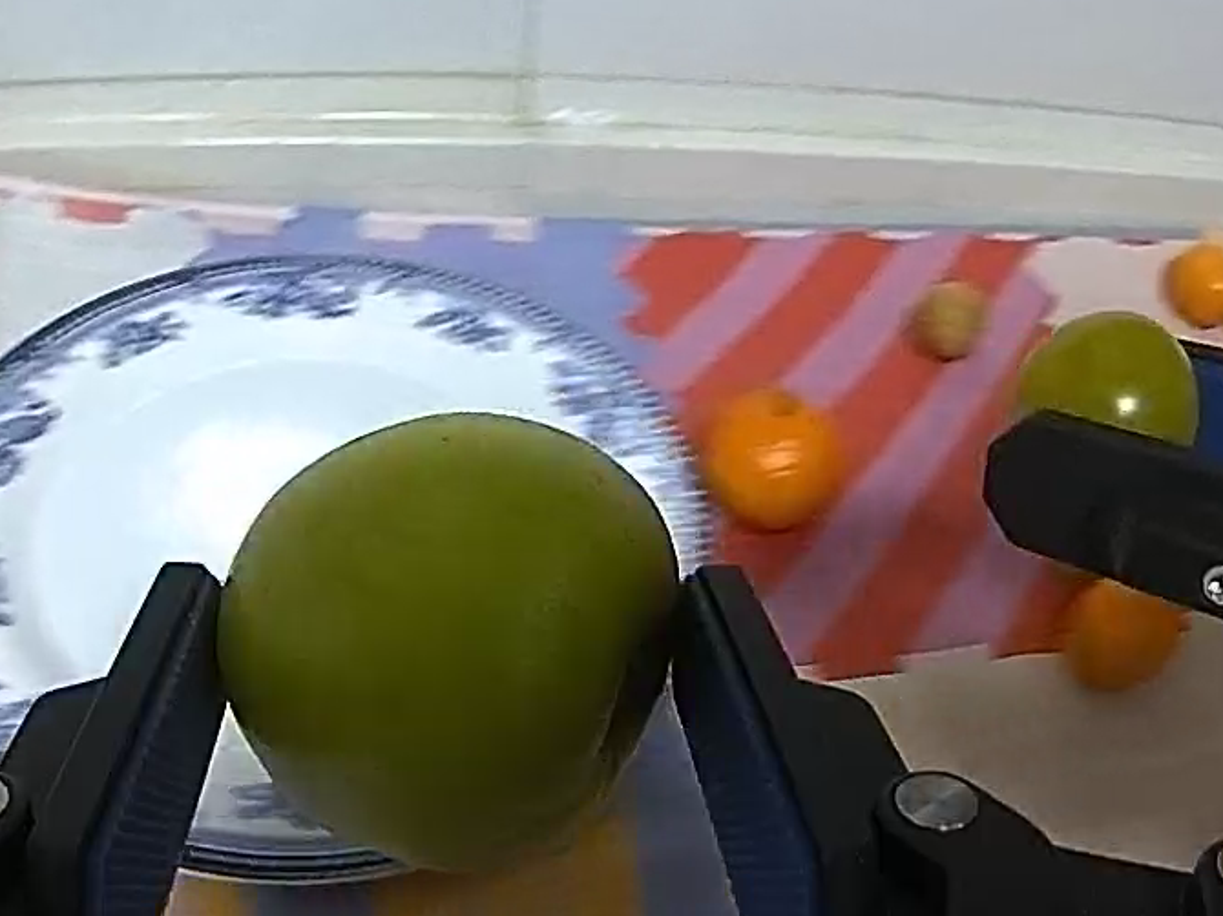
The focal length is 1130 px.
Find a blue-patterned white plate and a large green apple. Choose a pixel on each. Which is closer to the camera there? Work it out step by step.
Blue-patterned white plate: at (121, 444), depth ≈ 32.0 cm
Large green apple: at (446, 608), depth ≈ 9.8 cm
Depths: 9.8 < 32.0
Closer to the camera: large green apple
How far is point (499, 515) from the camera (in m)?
0.104
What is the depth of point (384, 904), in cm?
21.8
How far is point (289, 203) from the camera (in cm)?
40.2
